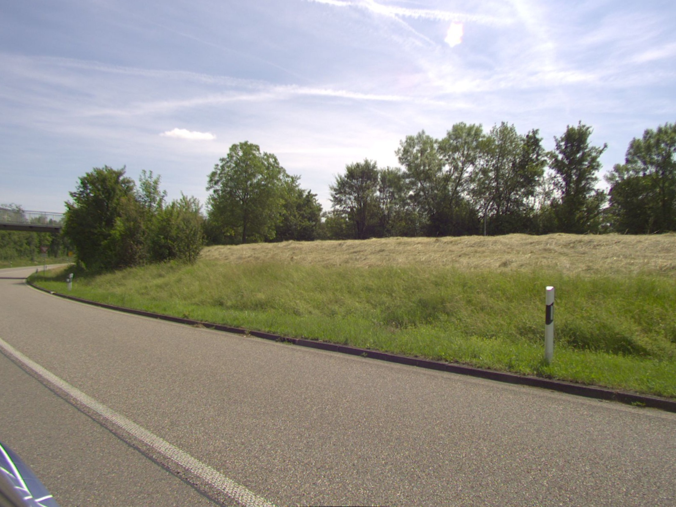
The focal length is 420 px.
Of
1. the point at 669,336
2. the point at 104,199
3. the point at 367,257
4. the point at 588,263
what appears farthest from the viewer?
the point at 104,199

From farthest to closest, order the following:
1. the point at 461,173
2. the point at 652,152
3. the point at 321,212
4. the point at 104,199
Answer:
the point at 321,212, the point at 461,173, the point at 104,199, the point at 652,152

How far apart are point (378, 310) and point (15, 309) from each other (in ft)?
41.3

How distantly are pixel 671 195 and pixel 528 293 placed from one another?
28.5m

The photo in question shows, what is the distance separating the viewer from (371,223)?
4706 cm

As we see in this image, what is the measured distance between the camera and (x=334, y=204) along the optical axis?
156 ft

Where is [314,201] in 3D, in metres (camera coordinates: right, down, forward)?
(-3.31, -7.07, 59.42)

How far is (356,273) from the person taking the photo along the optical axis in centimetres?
1307

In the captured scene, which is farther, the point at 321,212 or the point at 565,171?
the point at 321,212

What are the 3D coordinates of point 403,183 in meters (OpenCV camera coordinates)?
(6.83, -7.07, 43.71)

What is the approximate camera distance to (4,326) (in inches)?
401

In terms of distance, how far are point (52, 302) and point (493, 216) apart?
1202 inches

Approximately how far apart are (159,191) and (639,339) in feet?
106

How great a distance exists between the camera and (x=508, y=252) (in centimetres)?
1298

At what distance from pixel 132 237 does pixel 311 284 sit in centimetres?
2199

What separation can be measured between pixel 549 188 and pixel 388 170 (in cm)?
1814

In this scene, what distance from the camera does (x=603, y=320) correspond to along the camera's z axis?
23.3 feet

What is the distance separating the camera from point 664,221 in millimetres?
29924

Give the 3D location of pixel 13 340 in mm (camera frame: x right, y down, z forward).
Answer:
(-6309, 1643, 8300)

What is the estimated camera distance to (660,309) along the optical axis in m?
6.77

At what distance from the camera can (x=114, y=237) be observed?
33.0m

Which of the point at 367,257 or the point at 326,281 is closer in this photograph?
the point at 326,281

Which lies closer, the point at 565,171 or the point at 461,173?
the point at 565,171
